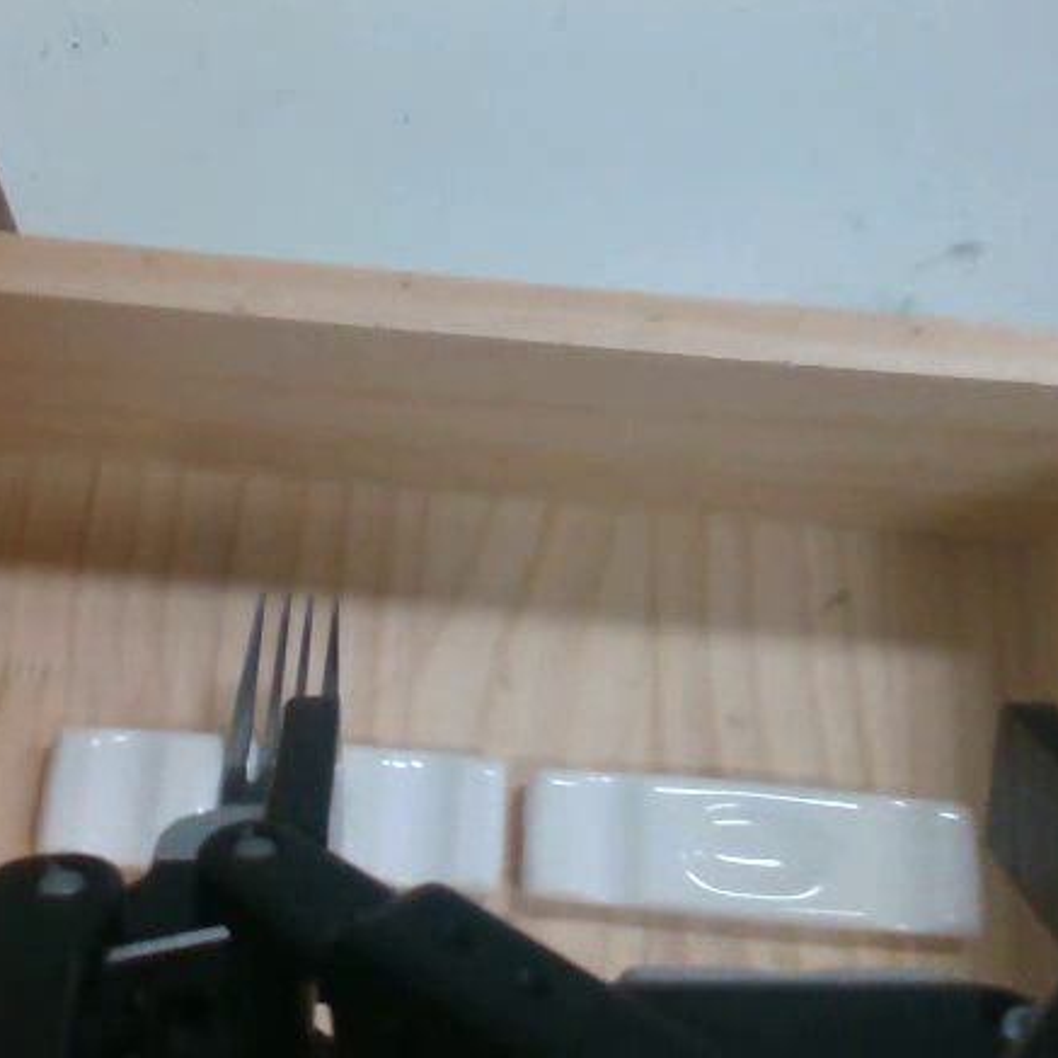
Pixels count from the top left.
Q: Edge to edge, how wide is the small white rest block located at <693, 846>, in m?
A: That'd be about 0.033 metres.
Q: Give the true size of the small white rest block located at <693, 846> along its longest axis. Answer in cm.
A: 11.2 centimetres, roughly.
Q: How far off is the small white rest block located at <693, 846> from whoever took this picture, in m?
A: Approximately 0.364 metres.
